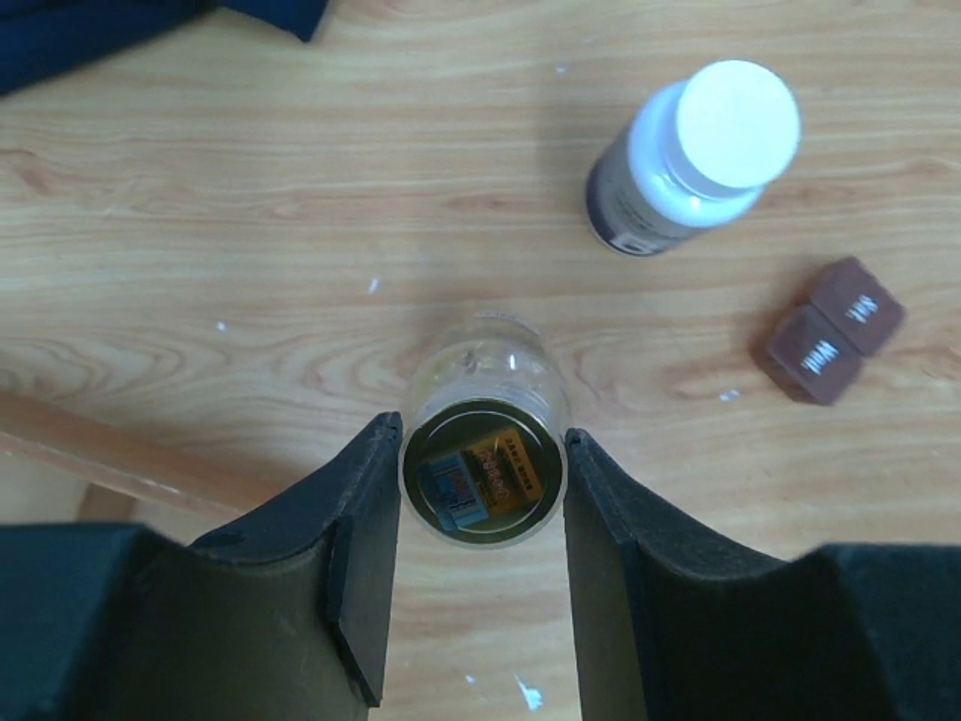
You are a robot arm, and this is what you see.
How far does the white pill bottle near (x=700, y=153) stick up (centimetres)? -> The white pill bottle near (x=700, y=153) stands 8.8 cm high.
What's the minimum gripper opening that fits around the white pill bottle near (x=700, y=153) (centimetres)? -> Side to side, the width of the white pill bottle near (x=700, y=153) is about 4.9 cm.
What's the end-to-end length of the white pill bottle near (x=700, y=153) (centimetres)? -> The length of the white pill bottle near (x=700, y=153) is about 9.0 cm.
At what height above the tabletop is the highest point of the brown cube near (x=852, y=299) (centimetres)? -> Measured up from the tabletop, the highest point of the brown cube near (x=852, y=299) is at 2.4 cm.
